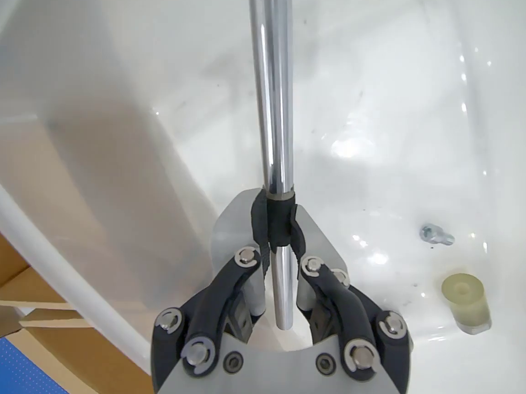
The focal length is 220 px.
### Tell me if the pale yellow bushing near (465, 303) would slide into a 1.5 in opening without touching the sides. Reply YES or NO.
YES.

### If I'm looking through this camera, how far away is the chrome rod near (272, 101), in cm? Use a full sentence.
From where the picture was taken, the chrome rod near (272, 101) is about 8.9 cm away.

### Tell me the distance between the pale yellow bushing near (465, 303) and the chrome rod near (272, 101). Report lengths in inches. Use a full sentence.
The distance separating the pale yellow bushing near (465, 303) and the chrome rod near (272, 101) is roughly 7.4 in.

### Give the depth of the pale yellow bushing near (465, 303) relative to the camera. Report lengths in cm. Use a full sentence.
The estimated depth of the pale yellow bushing near (465, 303) from the camera is 15.1 cm.

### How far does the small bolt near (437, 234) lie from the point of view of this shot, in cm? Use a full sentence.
Along the camera's viewing axis, the small bolt near (437, 234) is 14.4 cm out.

